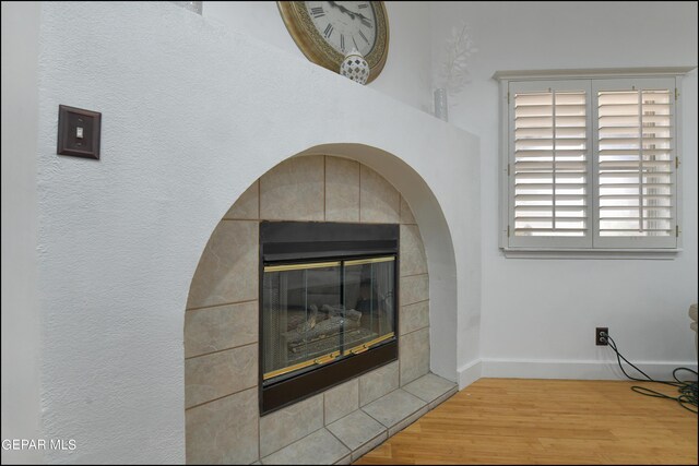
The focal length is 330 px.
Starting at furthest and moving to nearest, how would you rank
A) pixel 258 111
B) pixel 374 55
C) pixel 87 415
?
pixel 374 55 → pixel 258 111 → pixel 87 415

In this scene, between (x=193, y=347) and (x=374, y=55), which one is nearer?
(x=193, y=347)

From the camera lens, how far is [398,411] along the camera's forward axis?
4.69 feet

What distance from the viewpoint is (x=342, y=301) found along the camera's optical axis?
142 cm

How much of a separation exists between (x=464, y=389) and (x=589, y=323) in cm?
83

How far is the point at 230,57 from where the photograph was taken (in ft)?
2.82

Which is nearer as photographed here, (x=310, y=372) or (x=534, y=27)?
(x=310, y=372)

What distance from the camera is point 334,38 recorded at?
4.88 ft

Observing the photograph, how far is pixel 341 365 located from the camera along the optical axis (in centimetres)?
137

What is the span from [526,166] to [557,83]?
50 cm

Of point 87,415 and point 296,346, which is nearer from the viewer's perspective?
point 87,415

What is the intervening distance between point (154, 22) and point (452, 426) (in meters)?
1.70

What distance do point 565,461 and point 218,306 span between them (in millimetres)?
1311

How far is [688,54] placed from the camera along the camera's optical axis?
1.84 meters

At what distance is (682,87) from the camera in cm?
185

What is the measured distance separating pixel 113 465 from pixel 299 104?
100cm

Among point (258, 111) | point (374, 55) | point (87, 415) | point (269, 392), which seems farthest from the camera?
point (374, 55)

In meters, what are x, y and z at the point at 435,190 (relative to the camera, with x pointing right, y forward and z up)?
(0.41, 1.58, 0.20)

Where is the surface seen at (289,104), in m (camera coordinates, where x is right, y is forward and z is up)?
(-0.18, 0.99, 0.39)

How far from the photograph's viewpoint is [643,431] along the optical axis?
1338 millimetres

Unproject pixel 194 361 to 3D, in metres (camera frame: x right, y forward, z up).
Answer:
(-0.44, 0.94, -0.37)

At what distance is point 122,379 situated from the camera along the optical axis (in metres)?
0.69

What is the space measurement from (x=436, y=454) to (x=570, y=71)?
2.06 metres
